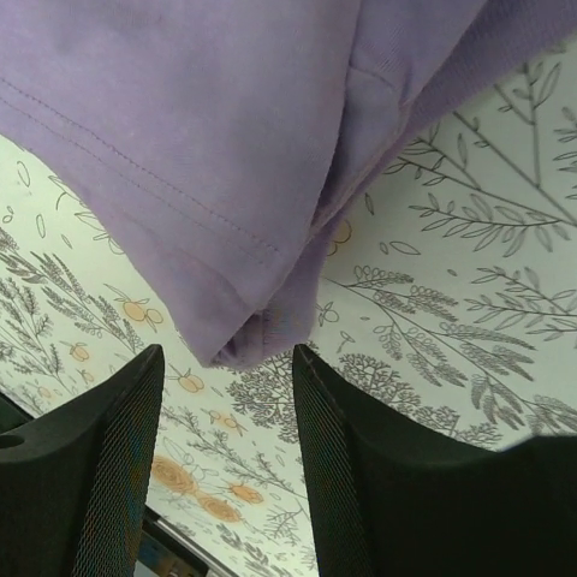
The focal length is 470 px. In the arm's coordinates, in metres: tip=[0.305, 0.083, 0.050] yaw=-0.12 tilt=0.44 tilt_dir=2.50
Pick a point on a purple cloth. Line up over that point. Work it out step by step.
Purple cloth: at (219, 129)
Where the gripper would land: (238, 334)
Gap right in the image ≈ -0.012 m
Gap up in the image ≈ 0.063 m
Image right, in the arm's axes = (cos(yaw), sin(yaw)) = (cos(-0.12), sin(-0.12)) = (0.993, -0.120)
Image up, in the arm's axes = (-sin(yaw), cos(yaw)) = (0.120, 0.993)
Move = gap right × image right + gap up × image up = -0.012 × (0.993, -0.120) + 0.063 × (0.120, 0.993) = (-0.004, 0.064) m
Target = tip + move = (0.305, 0.083) + (-0.004, 0.064) = (0.301, 0.147) m
Length of the move = √((-0.004)² + 0.064²) = 0.064 m
Already lined up (within 0.02 m)? 0.064 ≥ 0.02, so no
